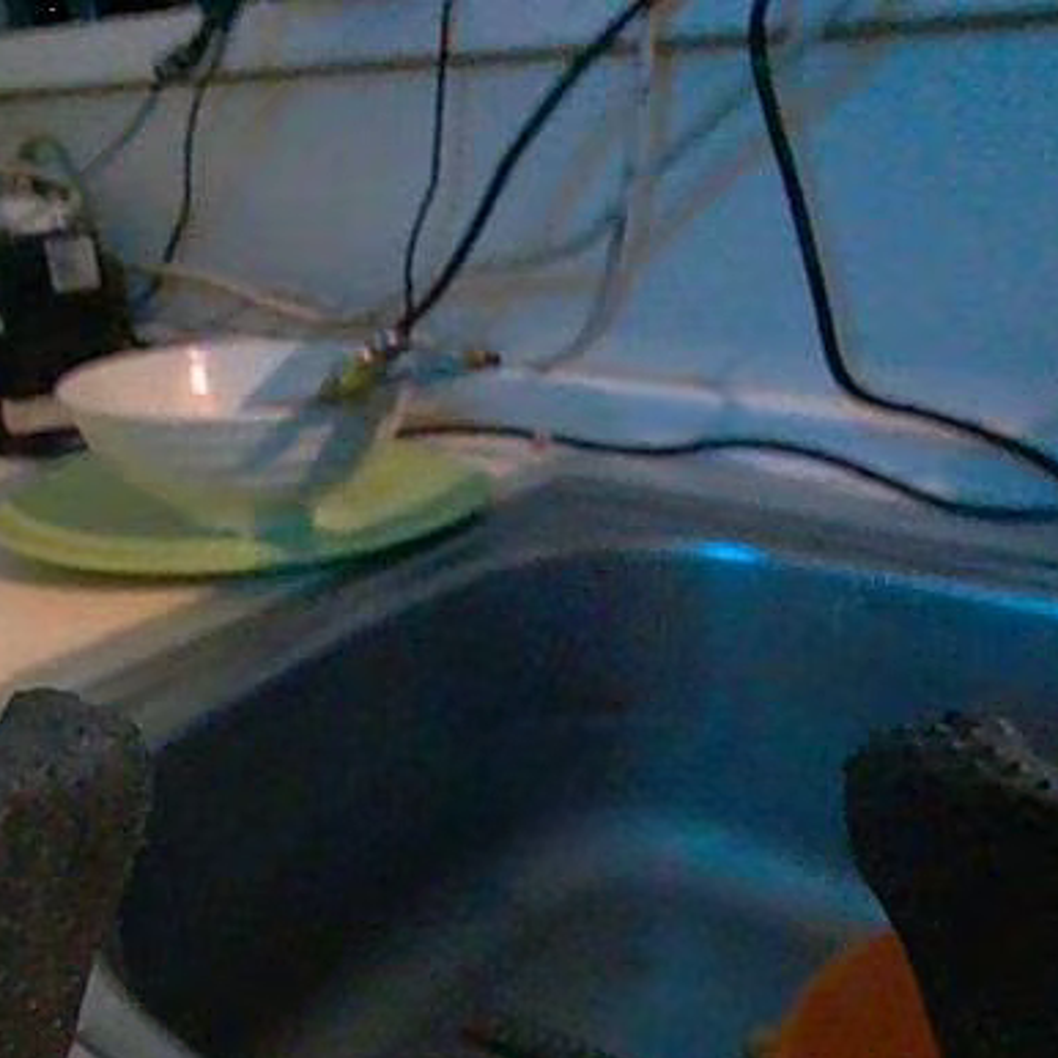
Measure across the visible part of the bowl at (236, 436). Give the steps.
Actual size ≈ 12.7 cm
Endpoints: (99, 452), (393, 418)
Apparent size = sqrt((393 - 99)^2 + (452 - 418)^2) = 296 px
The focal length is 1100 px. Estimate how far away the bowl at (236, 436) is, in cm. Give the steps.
Depth = focal length * actual size / apparent size = 1100 * 12.7 / 296 = 47.2 cm
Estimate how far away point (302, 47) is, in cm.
64.1
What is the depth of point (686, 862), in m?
0.527
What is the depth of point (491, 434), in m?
0.637
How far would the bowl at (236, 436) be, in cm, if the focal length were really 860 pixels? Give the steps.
Depth = focal length * actual size / apparent size = 860 * 12.7 / 296 = 36.9 cm
